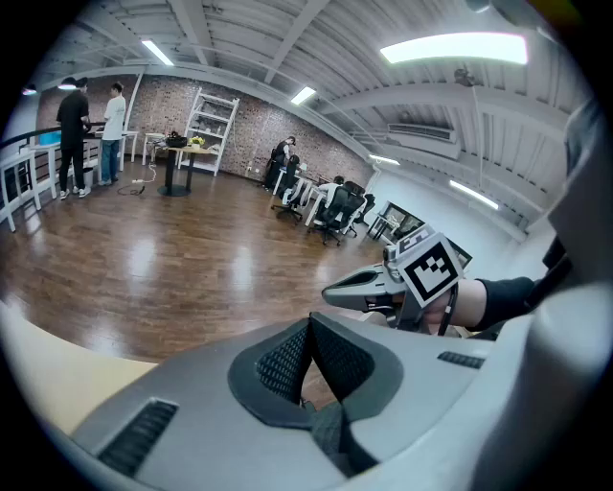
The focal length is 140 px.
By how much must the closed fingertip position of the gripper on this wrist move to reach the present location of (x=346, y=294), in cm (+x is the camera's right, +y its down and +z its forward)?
(5.0, 2.6, 10.1)

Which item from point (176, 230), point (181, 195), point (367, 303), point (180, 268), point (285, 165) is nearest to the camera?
point (367, 303)

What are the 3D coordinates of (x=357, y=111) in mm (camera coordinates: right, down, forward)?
(1286, -3419, 2902)

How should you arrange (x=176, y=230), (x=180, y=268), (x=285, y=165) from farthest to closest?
(x=285, y=165)
(x=176, y=230)
(x=180, y=268)

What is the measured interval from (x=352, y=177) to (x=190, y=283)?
19.419ft

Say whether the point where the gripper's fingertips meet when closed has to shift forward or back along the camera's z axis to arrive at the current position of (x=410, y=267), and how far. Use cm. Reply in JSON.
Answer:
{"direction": "forward", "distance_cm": 3.6}

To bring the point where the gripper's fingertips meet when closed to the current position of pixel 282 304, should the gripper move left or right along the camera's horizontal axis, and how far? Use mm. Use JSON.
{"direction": "left", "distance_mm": 225}

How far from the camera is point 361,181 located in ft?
17.87

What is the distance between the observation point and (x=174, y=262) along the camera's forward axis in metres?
0.95

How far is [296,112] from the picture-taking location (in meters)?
3.41

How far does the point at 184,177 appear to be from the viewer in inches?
90.64

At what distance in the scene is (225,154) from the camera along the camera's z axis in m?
3.32

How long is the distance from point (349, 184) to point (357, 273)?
7.217 ft

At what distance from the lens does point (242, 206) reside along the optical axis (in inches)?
92.40

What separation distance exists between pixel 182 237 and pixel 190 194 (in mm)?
1227

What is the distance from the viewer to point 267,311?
1031mm

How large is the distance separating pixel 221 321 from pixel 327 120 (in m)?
5.23

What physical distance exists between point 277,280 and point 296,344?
1326mm

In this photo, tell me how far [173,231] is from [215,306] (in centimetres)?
98.8

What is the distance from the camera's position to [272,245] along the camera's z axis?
5.917 feet

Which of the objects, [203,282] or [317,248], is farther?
[317,248]

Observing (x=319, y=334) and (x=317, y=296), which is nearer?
(x=319, y=334)

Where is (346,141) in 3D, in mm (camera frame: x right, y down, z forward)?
(1320, -3537, 4371)

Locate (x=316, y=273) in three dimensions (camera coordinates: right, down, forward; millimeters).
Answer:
(98, 364, 1695)

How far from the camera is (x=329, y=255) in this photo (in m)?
2.21

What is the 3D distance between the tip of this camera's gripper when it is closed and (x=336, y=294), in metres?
0.12

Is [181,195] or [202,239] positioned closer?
[202,239]
